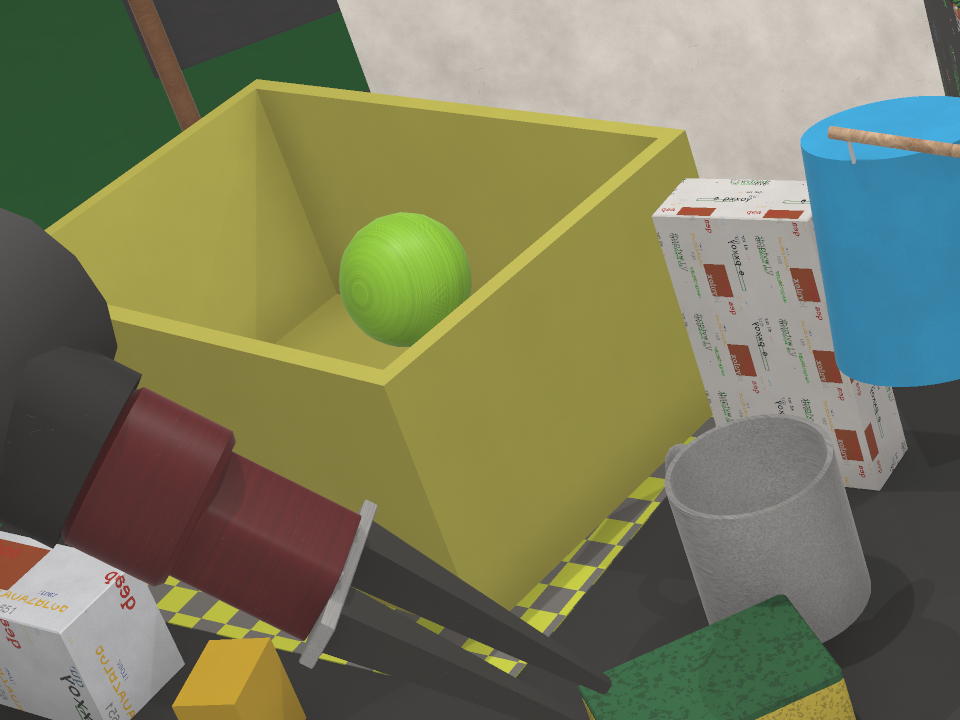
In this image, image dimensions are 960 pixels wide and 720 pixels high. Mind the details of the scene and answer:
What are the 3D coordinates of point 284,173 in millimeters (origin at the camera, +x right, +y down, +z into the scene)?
(-135, -128, 1611)

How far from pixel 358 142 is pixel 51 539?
68.3 centimetres

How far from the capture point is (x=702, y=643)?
1.157 m

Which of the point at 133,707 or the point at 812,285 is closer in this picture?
the point at 812,285

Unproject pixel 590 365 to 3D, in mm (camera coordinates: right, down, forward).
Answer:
(62, 3, 1307)

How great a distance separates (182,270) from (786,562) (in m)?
0.554

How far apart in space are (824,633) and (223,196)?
1.894ft

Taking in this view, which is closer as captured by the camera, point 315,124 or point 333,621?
point 333,621

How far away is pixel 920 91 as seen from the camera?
5.953ft

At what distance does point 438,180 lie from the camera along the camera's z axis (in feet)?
4.926

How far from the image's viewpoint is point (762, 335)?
49.57 inches

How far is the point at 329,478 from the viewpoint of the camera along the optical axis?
1.290 meters

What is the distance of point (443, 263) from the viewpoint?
138.8 centimetres

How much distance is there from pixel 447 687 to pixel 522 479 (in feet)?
1.254

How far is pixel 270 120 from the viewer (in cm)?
159.1

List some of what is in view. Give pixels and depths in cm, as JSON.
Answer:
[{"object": "block", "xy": [238, 684], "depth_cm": 121.4}, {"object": "box", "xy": [770, 318], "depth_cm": 124.9}]

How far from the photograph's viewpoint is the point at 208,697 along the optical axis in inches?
47.74

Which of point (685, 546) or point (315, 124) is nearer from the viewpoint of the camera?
point (685, 546)
